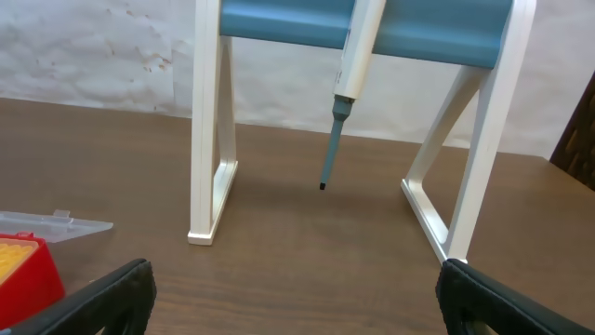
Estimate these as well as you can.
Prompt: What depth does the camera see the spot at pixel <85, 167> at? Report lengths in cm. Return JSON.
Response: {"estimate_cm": 43.2}

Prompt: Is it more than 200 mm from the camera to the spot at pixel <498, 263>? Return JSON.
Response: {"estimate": true}

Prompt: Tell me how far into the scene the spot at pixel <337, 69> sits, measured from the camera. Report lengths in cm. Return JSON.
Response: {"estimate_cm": 57.7}

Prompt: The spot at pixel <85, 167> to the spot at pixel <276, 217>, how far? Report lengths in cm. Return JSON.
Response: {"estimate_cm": 28.7}

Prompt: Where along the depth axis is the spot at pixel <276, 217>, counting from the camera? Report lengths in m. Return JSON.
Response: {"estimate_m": 0.385}

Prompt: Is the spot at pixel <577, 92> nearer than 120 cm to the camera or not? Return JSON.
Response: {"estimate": true}

